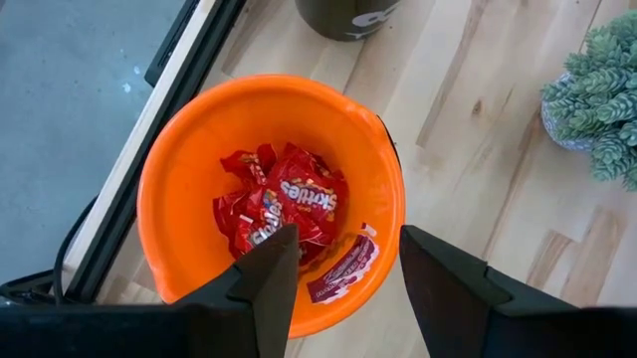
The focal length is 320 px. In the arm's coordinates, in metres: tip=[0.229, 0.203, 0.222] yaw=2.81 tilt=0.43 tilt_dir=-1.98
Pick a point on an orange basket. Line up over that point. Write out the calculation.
Orange basket: pixel (179, 169)
Where the gripper would land: (327, 220)
Gap right in the picture ≈ -0.103 m
Gap up in the picture ≈ 0.036 m
Picture right, in the arm's axes = (cos(yaw), sin(yaw)) = (cos(2.81), sin(2.81)) = (-0.946, 0.326)
Picture up, in the arm's axes = (-sin(yaw), cos(yaw)) = (-0.326, -0.946)
Move = gap right × picture right + gap up × picture up = -0.103 × (-0.946, 0.326) + 0.036 × (-0.326, -0.946) = (0.086, -0.068) m
Goal = tip + move = (0.229, 0.203) + (0.086, -0.068) = (0.315, 0.135) m
Distance to move = √(0.086² + (-0.068)²) = 0.110 m
Lined up before the move (within 0.02 m)? 0.110 ≥ 0.02, so no
